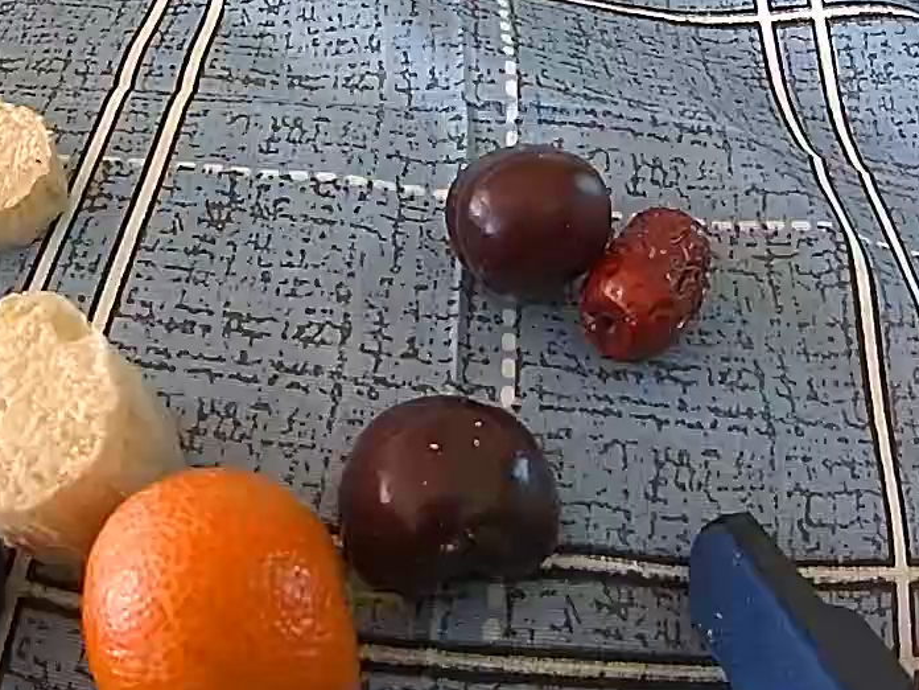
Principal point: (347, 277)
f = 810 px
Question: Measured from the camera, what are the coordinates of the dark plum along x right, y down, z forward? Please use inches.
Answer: (0.5, 1.0, 3.9)

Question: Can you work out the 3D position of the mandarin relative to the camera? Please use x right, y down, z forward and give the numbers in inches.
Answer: (-0.5, 1.3, 2.9)

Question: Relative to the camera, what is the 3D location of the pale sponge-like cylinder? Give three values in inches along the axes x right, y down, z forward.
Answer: (-1.5, 0.7, 3.6)

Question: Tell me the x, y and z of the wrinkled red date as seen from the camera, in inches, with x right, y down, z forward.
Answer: (1.8, 0.0, 4.8)

